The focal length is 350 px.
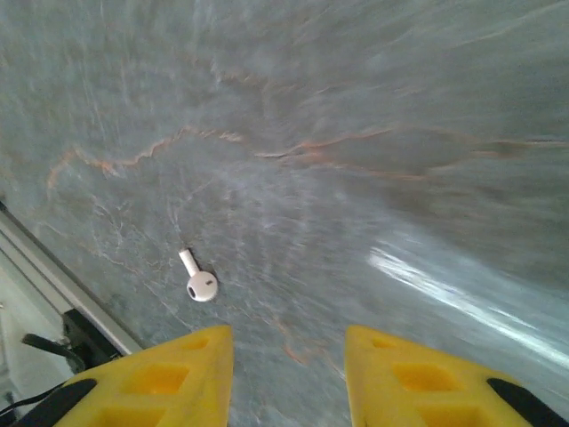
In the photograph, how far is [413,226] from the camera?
12.3 centimetres

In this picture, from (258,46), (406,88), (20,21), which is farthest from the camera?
(20,21)

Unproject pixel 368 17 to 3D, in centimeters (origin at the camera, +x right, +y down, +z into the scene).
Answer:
(2.7, -6.4, 11.5)

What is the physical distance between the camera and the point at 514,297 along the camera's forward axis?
0.110m

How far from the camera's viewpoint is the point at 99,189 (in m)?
0.245

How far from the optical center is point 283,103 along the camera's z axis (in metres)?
0.141

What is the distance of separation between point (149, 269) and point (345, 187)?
0.515ft

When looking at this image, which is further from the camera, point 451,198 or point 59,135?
point 59,135

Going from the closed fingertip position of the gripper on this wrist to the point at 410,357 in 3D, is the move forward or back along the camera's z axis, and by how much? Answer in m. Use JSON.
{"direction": "back", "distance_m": 0.022}

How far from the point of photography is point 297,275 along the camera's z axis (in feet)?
0.523

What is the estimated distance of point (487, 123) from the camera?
10.3cm

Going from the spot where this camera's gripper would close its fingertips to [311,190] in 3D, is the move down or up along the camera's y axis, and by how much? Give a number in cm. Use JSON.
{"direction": "up", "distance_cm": 4.3}

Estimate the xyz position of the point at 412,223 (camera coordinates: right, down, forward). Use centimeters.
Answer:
(4.4, 0.5, 12.3)

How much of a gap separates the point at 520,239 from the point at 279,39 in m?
0.110

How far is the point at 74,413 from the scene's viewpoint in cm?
5.4

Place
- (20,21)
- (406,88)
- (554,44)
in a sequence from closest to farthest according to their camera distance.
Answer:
(554,44)
(406,88)
(20,21)

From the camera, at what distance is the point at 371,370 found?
0.068 metres

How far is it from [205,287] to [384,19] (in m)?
0.149

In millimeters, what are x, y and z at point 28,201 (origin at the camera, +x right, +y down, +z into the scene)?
(-249, -9, 329)

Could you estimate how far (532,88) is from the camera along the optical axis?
9.5cm

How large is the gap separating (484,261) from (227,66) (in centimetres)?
12.8

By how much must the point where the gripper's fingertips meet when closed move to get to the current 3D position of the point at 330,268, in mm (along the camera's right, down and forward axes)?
(18, -11, 55)

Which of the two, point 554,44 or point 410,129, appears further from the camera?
point 410,129

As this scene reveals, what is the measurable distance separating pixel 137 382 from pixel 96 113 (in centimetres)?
20.6

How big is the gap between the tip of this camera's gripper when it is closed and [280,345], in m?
0.090

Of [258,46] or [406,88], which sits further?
[258,46]
